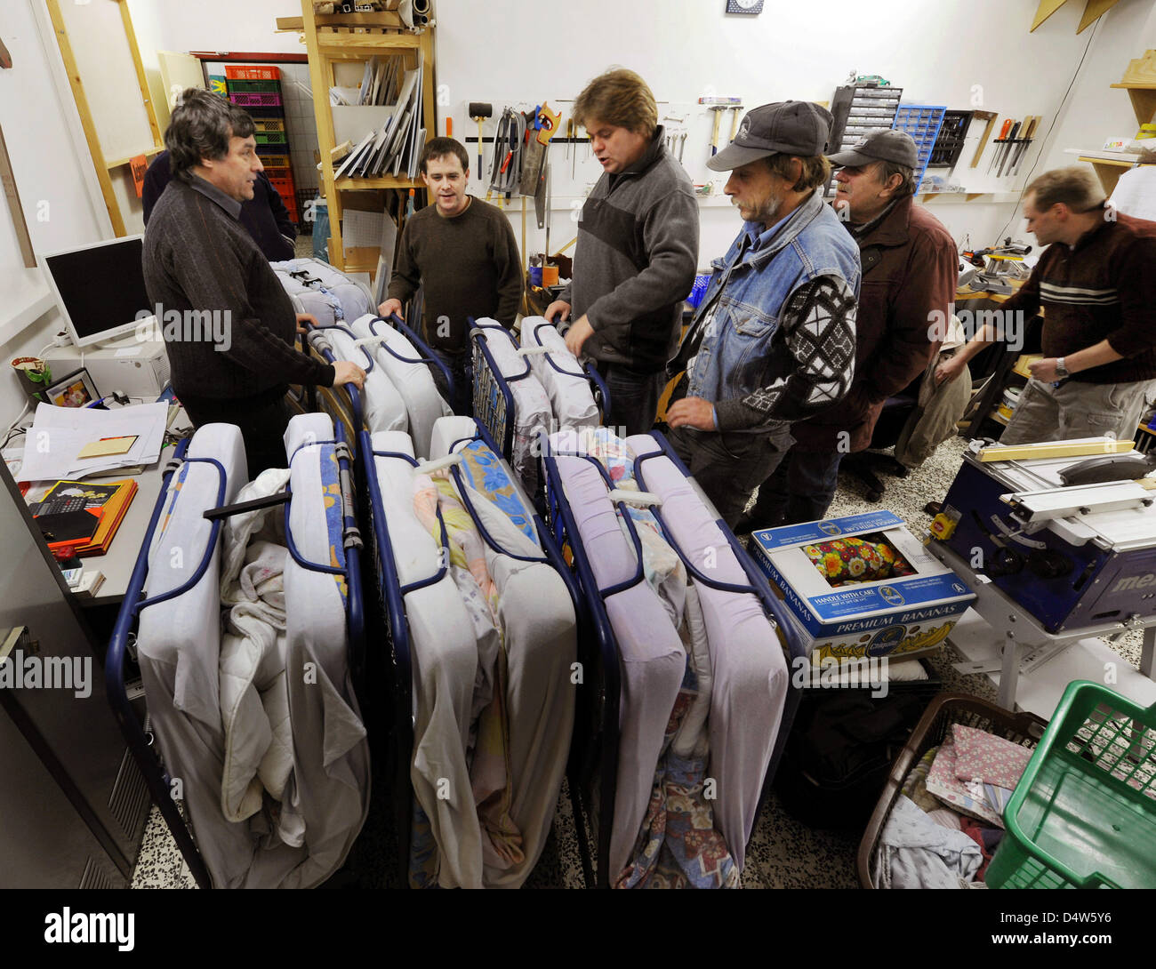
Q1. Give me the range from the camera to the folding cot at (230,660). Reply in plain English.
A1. That's 1.13 metres.

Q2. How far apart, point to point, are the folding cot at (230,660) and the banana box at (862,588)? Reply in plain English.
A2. About 1.31 metres.

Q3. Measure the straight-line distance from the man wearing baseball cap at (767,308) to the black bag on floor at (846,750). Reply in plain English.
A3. Best guess: 0.96 metres.

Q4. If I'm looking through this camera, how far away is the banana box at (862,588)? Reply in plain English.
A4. 1.70 metres.

